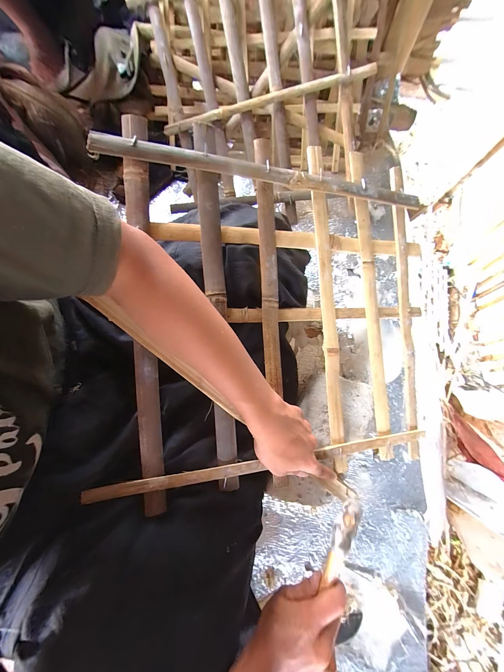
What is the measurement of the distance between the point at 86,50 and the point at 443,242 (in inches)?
67.58

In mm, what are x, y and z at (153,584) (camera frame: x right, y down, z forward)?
(-112, 282, 258)

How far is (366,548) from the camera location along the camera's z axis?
0.417m

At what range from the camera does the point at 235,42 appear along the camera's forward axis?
51.5 centimetres

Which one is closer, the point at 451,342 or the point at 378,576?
the point at 378,576

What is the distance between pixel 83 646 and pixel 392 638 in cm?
47.7

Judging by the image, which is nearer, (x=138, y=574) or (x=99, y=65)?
(x=138, y=574)

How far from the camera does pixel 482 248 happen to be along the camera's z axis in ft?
3.850

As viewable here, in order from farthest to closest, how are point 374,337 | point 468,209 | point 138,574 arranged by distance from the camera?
point 468,209 → point 374,337 → point 138,574

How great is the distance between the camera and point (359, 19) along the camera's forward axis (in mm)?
508

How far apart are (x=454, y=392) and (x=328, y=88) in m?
1.169

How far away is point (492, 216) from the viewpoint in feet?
3.725

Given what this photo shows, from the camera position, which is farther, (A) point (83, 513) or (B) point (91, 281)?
(A) point (83, 513)

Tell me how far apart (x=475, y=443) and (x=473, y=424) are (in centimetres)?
9.5

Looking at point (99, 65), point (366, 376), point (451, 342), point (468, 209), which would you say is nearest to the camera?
point (366, 376)

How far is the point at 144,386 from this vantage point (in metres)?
0.301

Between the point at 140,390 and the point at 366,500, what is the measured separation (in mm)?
462

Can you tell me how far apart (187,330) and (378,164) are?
2.622 feet

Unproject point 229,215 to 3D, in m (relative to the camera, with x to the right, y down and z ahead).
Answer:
(-0.038, -0.201, 0.379)

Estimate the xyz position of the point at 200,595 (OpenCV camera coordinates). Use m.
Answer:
(-0.059, 0.298, 0.261)

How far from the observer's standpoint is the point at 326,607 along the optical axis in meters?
0.251

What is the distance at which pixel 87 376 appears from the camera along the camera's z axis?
32.3cm

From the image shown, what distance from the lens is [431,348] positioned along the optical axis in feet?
3.407
